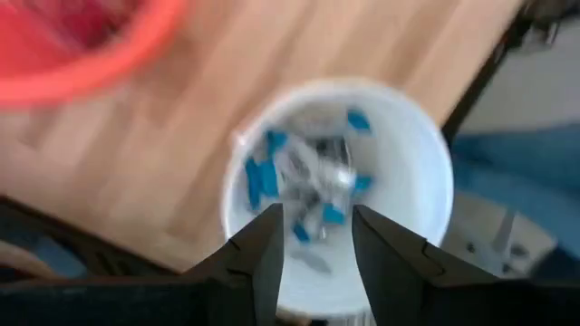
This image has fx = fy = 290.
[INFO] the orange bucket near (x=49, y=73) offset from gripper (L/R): left 4.2 inches
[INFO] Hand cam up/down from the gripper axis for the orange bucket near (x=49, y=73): up
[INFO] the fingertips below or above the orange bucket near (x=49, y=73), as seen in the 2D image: below
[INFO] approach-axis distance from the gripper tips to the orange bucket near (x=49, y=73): 1.0 inches
